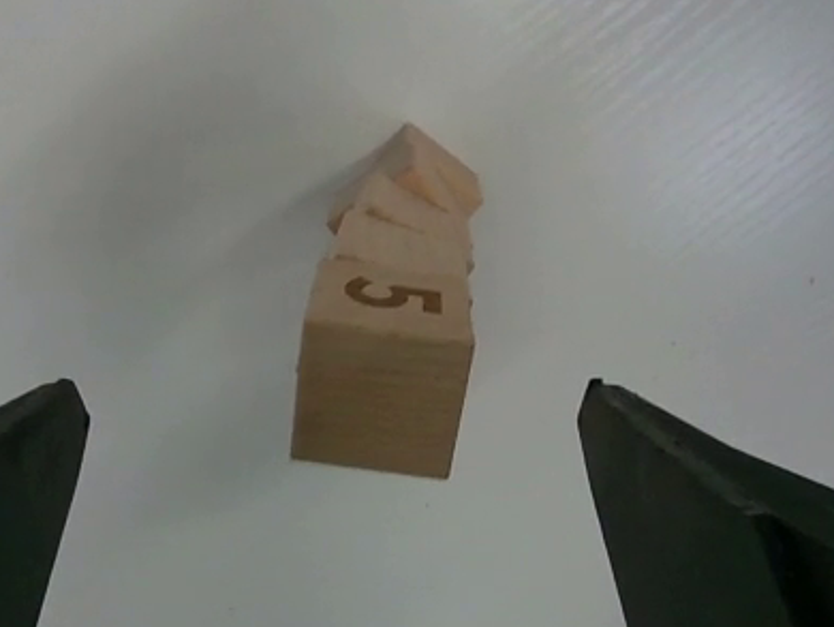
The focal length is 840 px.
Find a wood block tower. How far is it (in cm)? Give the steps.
Pixel: (388, 377)
Endpoints: (310, 286), (471, 308)
Size in the image = sqrt((471 - 310)**2 + (308 - 286)**2) = 162 px
Actual size ~ 3.1 cm
Distance from the camera = focal length * actual size / size in the image = 840 * 3.1 / 162 = 16.1 cm
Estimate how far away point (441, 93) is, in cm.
27.1
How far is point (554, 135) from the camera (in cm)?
27.5
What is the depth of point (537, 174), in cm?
28.1
